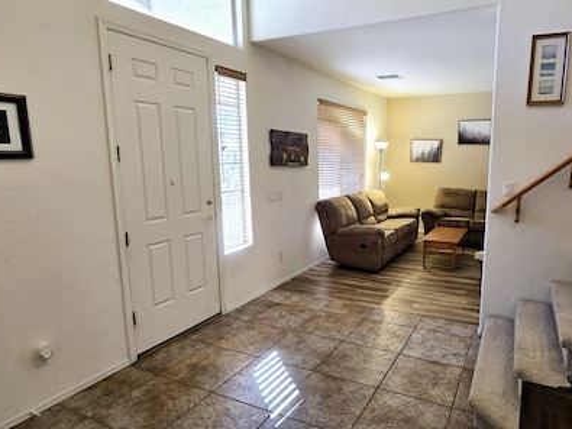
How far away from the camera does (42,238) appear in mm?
2458

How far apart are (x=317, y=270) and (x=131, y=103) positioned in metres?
2.96

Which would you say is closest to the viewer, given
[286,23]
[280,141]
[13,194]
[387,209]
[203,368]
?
[13,194]

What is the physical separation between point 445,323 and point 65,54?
3.33m

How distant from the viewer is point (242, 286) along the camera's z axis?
392cm

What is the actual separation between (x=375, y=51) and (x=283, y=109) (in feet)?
3.80

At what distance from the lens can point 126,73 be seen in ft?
9.12

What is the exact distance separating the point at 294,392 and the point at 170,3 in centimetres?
299

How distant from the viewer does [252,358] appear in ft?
9.43

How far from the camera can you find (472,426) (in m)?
1.96

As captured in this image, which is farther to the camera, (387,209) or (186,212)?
(387,209)

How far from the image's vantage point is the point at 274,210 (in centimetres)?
426

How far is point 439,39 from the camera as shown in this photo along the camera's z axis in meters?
3.35

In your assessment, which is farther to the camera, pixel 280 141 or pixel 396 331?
pixel 280 141

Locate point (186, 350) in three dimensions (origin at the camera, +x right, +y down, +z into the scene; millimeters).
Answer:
(-728, 1031, 3082)

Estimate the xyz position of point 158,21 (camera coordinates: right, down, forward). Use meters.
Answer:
(-0.88, -1.39, 2.94)

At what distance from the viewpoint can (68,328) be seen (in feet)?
8.58

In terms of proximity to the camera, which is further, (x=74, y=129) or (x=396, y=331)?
(x=396, y=331)

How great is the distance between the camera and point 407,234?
5511 mm

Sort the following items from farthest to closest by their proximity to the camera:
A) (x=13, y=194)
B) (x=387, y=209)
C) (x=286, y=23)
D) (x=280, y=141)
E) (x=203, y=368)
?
1. (x=387, y=209)
2. (x=280, y=141)
3. (x=286, y=23)
4. (x=203, y=368)
5. (x=13, y=194)

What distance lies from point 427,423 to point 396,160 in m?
5.69

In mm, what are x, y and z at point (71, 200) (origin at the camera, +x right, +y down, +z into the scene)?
(-1255, -82, 2563)

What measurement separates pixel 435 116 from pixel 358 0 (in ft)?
13.3
